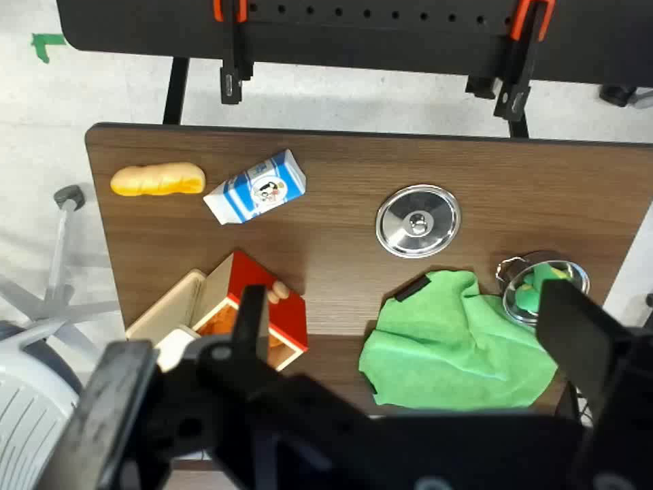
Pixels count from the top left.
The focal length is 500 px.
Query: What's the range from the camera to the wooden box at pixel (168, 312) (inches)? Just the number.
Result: 24.1
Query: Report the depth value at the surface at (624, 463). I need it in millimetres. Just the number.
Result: 74
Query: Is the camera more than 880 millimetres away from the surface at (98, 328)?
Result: yes
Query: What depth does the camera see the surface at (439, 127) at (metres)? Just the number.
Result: 1.188
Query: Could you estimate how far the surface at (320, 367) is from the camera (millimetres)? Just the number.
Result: 712
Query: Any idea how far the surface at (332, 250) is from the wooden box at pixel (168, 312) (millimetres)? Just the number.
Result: 215
